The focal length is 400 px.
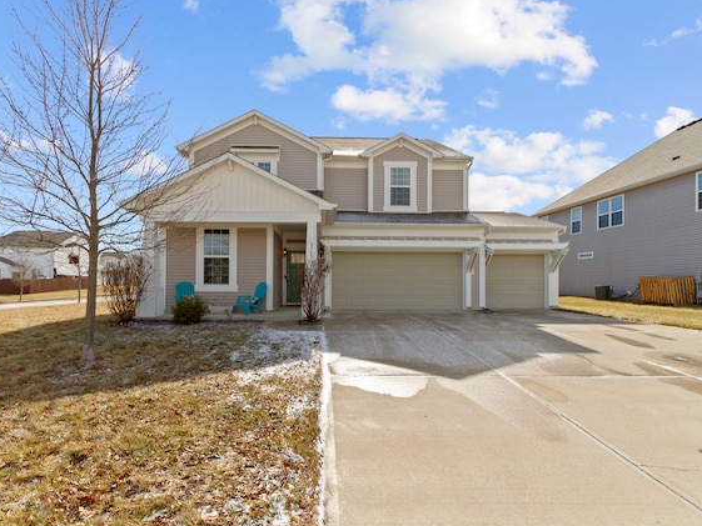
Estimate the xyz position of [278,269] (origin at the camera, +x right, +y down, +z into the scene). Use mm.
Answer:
(-2640, 228, 14565)

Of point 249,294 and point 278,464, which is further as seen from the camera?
point 249,294

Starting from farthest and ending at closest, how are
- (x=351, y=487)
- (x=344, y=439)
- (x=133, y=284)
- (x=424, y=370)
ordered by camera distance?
(x=133, y=284)
(x=424, y=370)
(x=344, y=439)
(x=351, y=487)

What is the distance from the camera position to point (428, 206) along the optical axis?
53.1 feet

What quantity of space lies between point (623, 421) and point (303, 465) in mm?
3737

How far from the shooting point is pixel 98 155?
653 centimetres

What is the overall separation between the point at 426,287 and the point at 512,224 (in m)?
4.48

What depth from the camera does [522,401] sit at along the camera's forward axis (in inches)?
208

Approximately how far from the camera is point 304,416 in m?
4.52

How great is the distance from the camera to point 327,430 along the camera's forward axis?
4328 millimetres

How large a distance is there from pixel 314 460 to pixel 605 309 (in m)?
15.8

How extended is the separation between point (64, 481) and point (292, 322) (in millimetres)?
7779

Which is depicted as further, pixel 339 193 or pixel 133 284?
pixel 339 193

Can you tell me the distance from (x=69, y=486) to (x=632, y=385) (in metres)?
6.96

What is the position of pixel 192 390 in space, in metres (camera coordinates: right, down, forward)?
(-2.09, 1.68, 5.26)

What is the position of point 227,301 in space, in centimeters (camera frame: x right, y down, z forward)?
(-393, 123, 1268)

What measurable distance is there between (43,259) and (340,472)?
166ft

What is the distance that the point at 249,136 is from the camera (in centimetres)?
1527

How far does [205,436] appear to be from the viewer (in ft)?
12.8

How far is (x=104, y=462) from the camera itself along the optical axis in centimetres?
338

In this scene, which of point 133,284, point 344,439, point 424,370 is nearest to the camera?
point 344,439

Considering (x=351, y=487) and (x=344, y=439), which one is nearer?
(x=351, y=487)

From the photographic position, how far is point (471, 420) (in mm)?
4666
